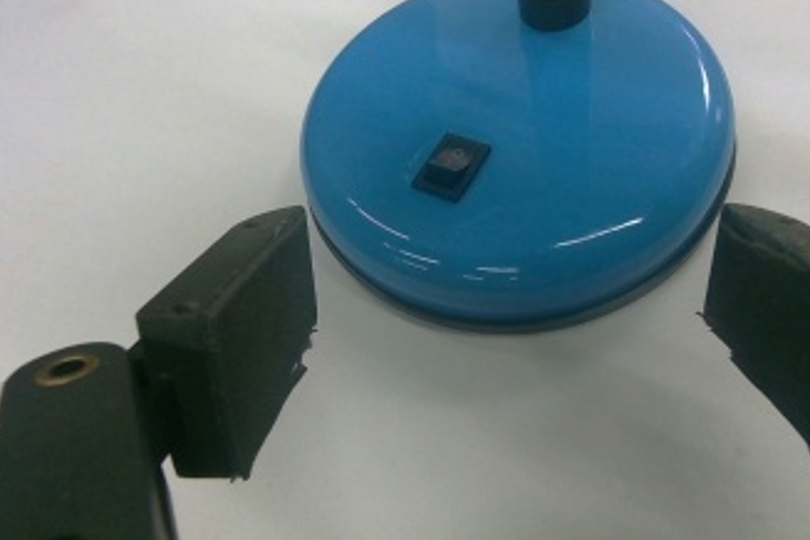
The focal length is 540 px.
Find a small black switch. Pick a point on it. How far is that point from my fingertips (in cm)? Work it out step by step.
Where the fingertips would meet: at (514, 273), depth ≈ 11.2 cm
Small black switch: at (444, 174), depth ≈ 15.3 cm
Forward = object depth - fingertip depth = 15.3 - 11.2 = 4.1 cm
Right of the fingertips ≈ -1.7 cm
Down from the fingertips ≈ -2.6 cm
Total distance = √(forward² + right² + down²) = √(4.1² + (-1.7)² + (-2.6)²) = 5.1 cm
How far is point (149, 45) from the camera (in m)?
0.25
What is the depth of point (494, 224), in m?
0.15
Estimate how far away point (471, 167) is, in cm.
15.4
